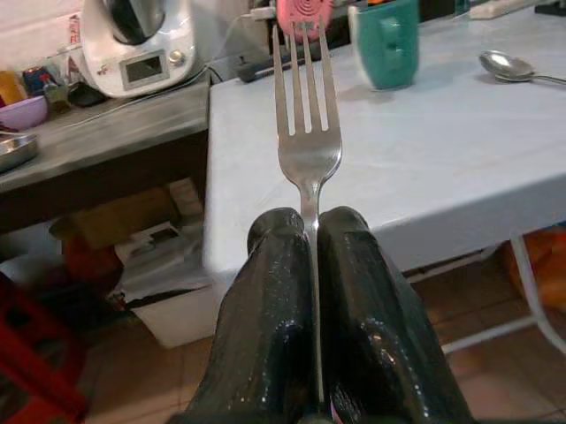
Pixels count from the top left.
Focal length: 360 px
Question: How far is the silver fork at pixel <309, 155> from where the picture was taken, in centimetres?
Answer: 12.2 cm from the camera.

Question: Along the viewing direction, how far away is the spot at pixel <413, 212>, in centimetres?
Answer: It's roughly 20.8 cm from the lens.

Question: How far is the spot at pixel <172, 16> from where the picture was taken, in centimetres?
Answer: It's about 90.7 cm away.

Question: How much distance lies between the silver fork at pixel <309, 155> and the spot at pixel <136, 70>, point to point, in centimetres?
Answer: ~91.0 cm

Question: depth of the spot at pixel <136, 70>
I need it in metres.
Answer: It's roughly 0.888 m from the lens.

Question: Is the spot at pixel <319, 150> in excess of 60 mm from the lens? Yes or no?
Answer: yes

